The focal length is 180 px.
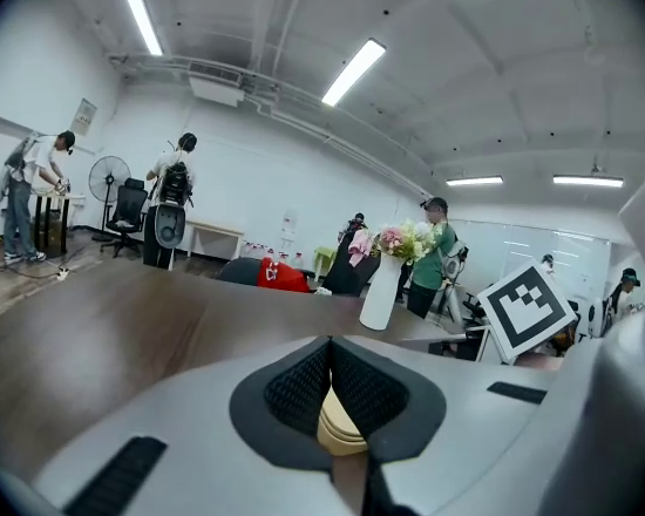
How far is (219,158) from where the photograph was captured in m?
2.586

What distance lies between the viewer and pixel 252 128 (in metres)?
2.668

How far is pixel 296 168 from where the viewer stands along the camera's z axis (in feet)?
10.200

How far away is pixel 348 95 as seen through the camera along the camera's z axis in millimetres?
2505

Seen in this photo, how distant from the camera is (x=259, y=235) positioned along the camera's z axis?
10.048ft

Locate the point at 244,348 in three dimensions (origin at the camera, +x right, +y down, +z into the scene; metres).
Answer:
(-0.147, 0.173, 0.302)

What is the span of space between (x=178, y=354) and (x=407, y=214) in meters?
4.916

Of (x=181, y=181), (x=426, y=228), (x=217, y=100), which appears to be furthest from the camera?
(x=217, y=100)

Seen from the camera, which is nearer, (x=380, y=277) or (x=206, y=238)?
(x=380, y=277)

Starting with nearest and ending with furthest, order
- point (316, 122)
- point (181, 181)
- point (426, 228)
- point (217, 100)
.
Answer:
1. point (426, 228)
2. point (181, 181)
3. point (217, 100)
4. point (316, 122)

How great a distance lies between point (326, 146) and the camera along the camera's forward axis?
3235 mm

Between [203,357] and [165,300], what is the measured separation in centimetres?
20.7

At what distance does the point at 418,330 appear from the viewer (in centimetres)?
57.2

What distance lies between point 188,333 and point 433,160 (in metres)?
5.245

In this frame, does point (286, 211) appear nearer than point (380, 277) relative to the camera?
No

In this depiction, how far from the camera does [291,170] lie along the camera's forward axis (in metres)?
3.089

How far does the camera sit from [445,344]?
6.08 inches

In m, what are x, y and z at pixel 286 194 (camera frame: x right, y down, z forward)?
(-0.668, -1.185, 3.133)

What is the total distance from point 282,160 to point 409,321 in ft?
10.895

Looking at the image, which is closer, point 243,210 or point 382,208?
point 243,210

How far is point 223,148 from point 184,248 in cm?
187.9

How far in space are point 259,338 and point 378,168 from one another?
12.973ft

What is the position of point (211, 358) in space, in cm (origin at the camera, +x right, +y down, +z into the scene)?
(-18.6, 17.0, 25.0)
